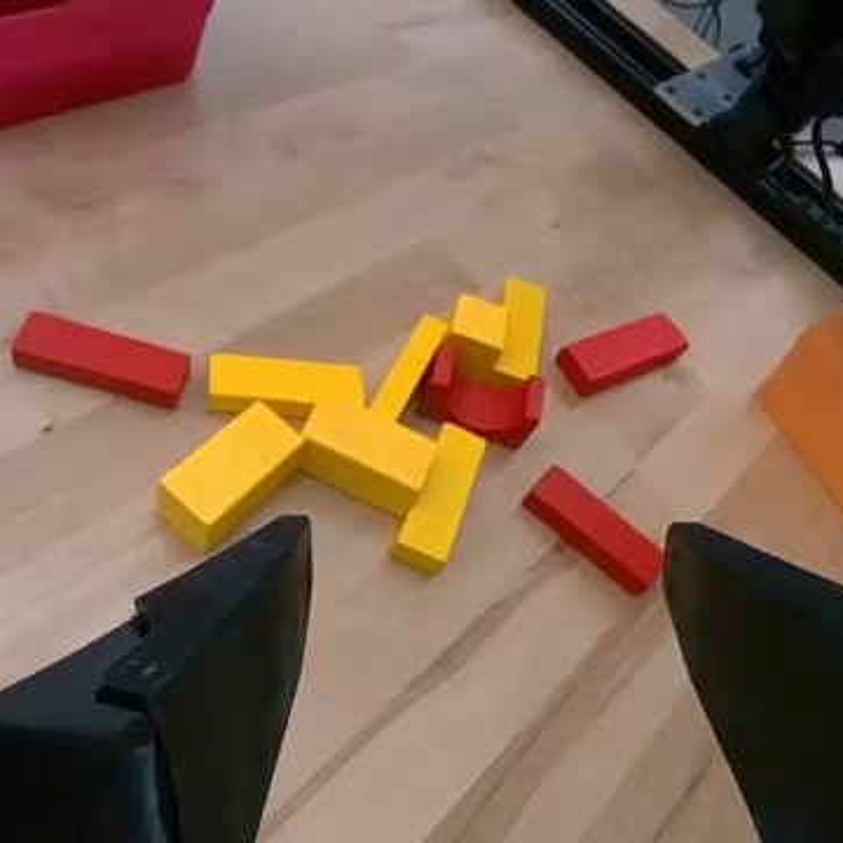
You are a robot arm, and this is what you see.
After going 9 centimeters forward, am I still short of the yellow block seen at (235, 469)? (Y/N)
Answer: Y.
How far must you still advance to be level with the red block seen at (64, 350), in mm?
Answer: Projected onto the approach axis, the distance from the fingertips to the red block seen at (64, 350) comes to 239 millimeters.
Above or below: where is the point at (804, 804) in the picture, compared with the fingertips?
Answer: In the picture, the point at (804, 804) is below the fingertips.
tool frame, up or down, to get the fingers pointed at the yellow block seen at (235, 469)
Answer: For pointing at the yellow block seen at (235, 469), the required vertical shift in the end effector's frame is down.
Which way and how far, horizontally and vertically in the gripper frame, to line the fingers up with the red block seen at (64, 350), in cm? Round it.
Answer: Aligning the claw with the red block seen at (64, 350) in the gripper frame takes 17 centimeters left and 3 centimeters down.
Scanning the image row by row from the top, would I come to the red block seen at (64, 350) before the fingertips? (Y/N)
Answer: Y.
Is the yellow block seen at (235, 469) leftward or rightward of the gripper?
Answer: Aligning the TCP with the yellow block seen at (235, 469) requires a shift to the left.
